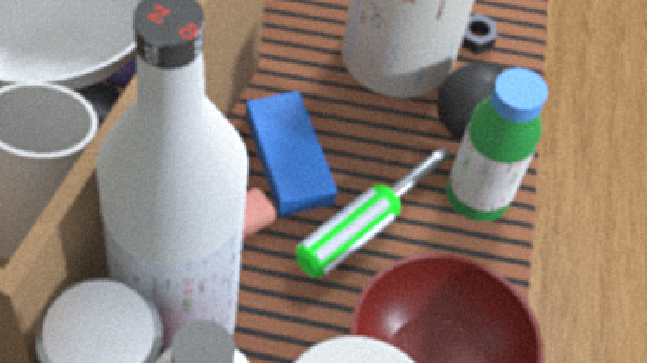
Q: Which sits in front relative to the camera, the bottle at 173,177 or the bowl at 457,334?
A: the bottle
Q: Distance of the spot at 381,23 from camera < 10 inches?
A: no
Q: What depth does the camera see the spot at 234,241 at in inches? Round it. Say it as you would aloud.
A: twenty-four inches
Q: Can you tell me which is farther away, the spot at 613,279 or the spot at 198,114?
A: the spot at 613,279
Q: Does the camera see the spot at 82,12 at a greater distance than the spot at 132,197?
A: yes
Q: What's the z-distance of the spot at 248,206 from the camera in inches? Round it. Say it as you would aloud.
A: thirty inches
